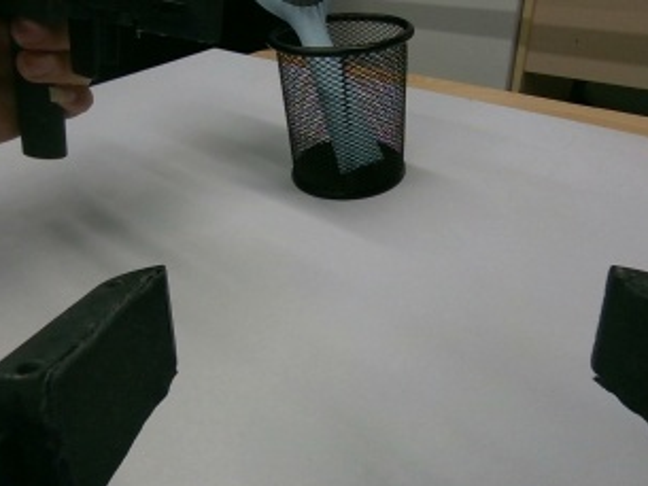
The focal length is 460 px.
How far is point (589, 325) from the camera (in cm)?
21.1
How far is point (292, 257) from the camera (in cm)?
26.5
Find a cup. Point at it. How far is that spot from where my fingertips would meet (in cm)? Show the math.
Where the fingertips would meet: at (377, 280), depth ≈ 11.2 cm
Cup: at (347, 107), depth ≈ 27.3 cm
Forward = object depth - fingertip depth = 27.3 - 11.2 = 16.1 cm
Right of the fingertips ≈ -0.5 cm
Down from the fingertips ≈ -9.3 cm
Straight-line distance = sqrt(forward^2 + right^2 + down^2) = sqrt(16.1^2 + (-0.5)^2 + (-9.3)^2) = 18.6 cm
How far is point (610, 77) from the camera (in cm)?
128.2
